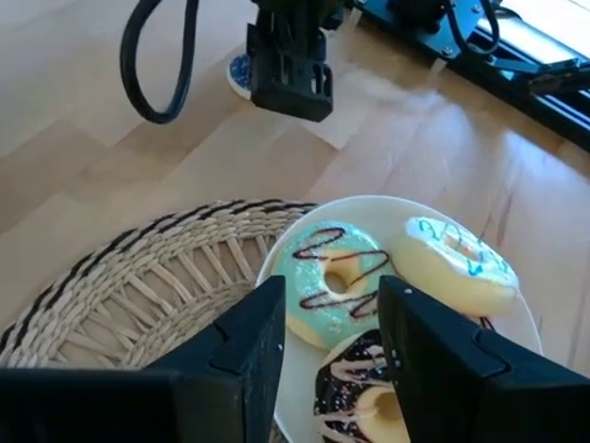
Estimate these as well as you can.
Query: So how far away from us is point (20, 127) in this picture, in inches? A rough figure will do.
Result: 11 inches.
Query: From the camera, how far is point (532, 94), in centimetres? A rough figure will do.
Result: 41 centimetres.
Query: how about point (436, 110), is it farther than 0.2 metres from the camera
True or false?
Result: True.
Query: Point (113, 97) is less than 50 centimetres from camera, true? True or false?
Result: True.
